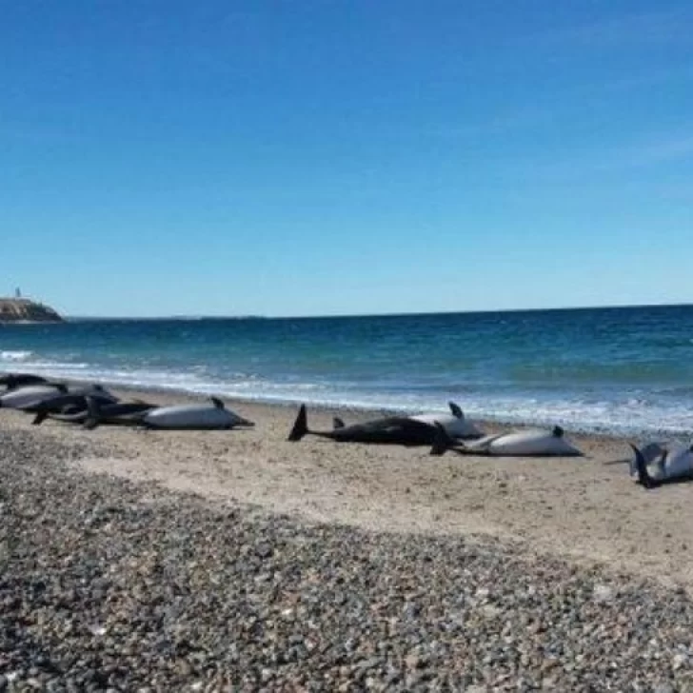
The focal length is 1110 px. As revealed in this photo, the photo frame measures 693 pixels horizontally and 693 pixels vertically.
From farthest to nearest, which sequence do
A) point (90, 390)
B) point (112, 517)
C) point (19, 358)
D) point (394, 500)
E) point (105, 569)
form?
point (19, 358) → point (90, 390) → point (394, 500) → point (112, 517) → point (105, 569)

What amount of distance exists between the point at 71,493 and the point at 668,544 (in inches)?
239

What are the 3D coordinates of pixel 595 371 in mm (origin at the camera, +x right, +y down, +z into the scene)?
(8088, 820, 35938)

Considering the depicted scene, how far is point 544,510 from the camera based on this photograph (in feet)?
40.7

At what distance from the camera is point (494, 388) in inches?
1219

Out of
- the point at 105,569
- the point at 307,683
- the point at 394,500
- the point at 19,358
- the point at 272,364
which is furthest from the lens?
the point at 19,358

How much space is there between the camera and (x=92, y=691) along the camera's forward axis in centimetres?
558

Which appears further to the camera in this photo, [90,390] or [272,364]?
[272,364]

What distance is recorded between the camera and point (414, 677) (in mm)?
6055

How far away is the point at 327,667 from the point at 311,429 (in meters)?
14.1

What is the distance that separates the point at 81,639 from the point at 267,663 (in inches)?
43.0

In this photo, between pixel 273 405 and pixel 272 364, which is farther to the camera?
pixel 272 364

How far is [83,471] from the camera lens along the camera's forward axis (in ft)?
45.9

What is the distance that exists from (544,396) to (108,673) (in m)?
22.7

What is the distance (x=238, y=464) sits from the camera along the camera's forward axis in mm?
15680

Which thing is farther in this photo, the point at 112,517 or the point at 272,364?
the point at 272,364

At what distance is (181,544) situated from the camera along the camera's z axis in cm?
910

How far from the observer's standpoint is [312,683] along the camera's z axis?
5988 millimetres

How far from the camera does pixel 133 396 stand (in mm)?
30250

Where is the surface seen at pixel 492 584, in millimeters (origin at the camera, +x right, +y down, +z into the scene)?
(1047, 1709, 7926)

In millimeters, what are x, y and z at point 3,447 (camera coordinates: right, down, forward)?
(-5032, 1487, 16219)

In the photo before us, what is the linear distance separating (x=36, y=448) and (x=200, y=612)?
392 inches

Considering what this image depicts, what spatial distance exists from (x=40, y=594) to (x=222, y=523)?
3005 millimetres
